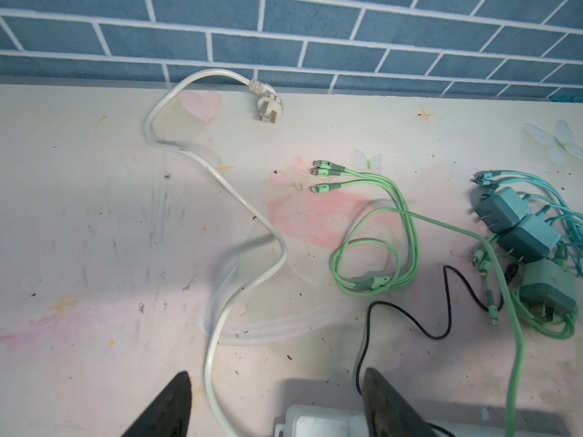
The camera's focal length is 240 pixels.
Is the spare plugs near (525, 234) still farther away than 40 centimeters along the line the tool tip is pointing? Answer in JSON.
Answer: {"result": false}
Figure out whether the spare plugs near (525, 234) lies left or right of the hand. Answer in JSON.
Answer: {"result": "right"}
